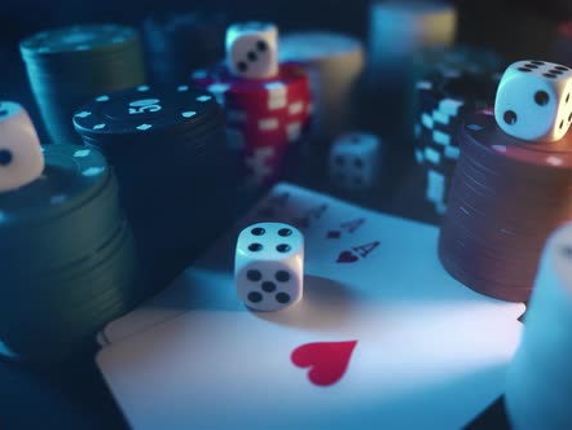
Prompt: what's the real distance the single poker chip at (546,156) to the white poker chip stack at (328,74)
Give it in millimetres.
Response: ~112 millimetres

Prompt: Could you estimate how far the white poker chip stack at (328,74) is from the camera? Give it in millimetres.
Response: ~268 millimetres

Prompt: Give me the range from the camera to the single poker chip at (546,156). Give it in millimetres.
Response: ~179 millimetres

